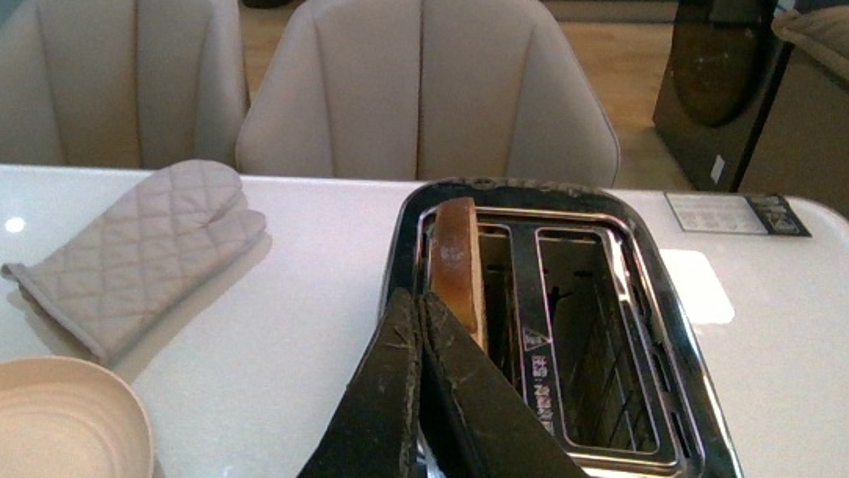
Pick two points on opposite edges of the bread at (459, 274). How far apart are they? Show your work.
True span ≈ 2.7 cm
Edge pixels: (426, 277), (481, 273)
Span in the image = √((481 − 426)² + (277 − 273)²) = 55 px
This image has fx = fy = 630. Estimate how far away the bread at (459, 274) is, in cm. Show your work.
Depth = focal length × true span ÷ span in the image = 630 × 2.7 ÷ 55 = 30.9 cm
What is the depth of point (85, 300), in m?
0.54
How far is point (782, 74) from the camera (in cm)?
164.9
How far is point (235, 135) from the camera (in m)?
0.85
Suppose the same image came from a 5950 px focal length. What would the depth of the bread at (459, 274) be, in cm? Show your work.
Depth = focal length × true span ÷ span in the image = 5950 × 2.7 ÷ 55 = 292.1 cm
